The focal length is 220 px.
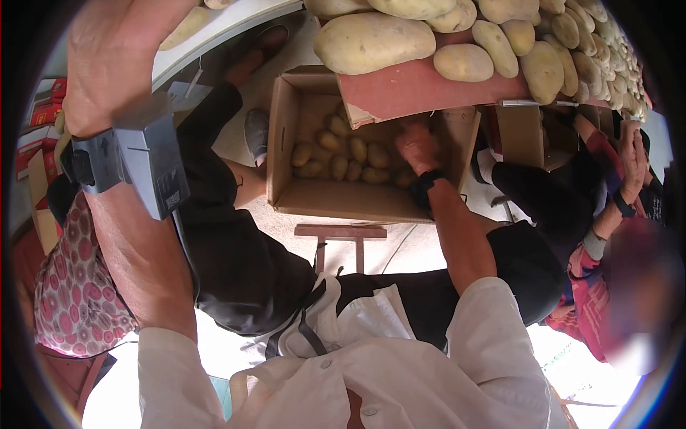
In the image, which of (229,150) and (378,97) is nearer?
(378,97)

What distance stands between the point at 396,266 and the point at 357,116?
62.8 cm

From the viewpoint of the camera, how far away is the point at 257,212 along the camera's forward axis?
0.711 metres

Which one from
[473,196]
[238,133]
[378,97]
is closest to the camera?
[378,97]

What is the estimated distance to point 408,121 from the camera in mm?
457

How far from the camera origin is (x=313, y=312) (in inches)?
13.69

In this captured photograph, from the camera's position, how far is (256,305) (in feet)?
0.936

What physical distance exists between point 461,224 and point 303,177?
43.8cm

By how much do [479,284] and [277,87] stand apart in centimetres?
45.8

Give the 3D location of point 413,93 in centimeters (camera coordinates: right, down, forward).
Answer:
(7.7, -13.6, 20.5)

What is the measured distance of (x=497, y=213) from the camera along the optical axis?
734 mm

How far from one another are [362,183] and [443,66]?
470 mm

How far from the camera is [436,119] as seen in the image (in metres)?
0.527

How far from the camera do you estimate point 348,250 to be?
77.7cm

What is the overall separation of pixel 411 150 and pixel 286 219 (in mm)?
465

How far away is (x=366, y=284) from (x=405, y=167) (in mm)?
347

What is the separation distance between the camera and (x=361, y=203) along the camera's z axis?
0.519 meters

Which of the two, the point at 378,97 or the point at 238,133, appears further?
the point at 238,133

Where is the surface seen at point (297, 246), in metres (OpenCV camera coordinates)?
(-0.162, 0.103, 0.766)

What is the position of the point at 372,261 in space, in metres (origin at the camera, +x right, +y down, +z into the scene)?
(0.109, 0.167, 0.813)

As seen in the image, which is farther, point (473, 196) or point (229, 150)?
point (473, 196)

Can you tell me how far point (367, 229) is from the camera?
2.366 ft

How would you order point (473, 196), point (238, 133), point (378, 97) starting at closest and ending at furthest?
point (378, 97) → point (238, 133) → point (473, 196)
